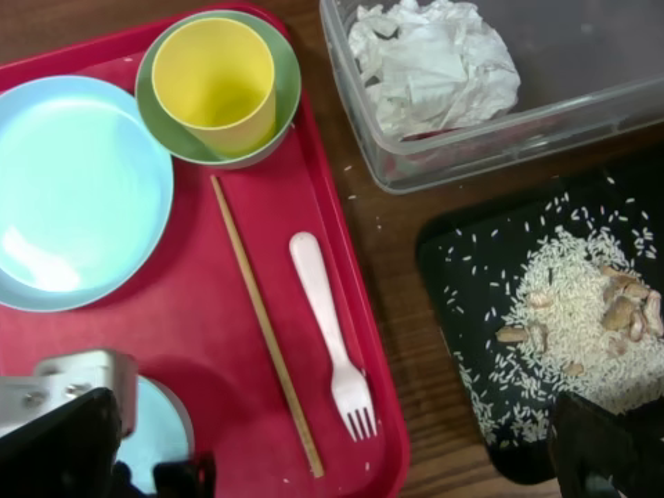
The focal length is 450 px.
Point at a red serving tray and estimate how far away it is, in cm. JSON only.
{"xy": [176, 318], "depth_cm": 34.2}
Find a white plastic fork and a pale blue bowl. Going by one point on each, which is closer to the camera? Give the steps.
White plastic fork: at (352, 393), depth ≈ 32.0 cm
Pale blue bowl: at (53, 201), depth ≈ 35.5 cm
Comparison: 32.0 < 35.5
Closer: white plastic fork
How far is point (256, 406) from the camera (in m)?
0.331
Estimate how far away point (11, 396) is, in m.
0.193
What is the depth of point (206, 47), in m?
0.287
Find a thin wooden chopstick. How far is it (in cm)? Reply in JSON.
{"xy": [277, 358], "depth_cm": 33.1}
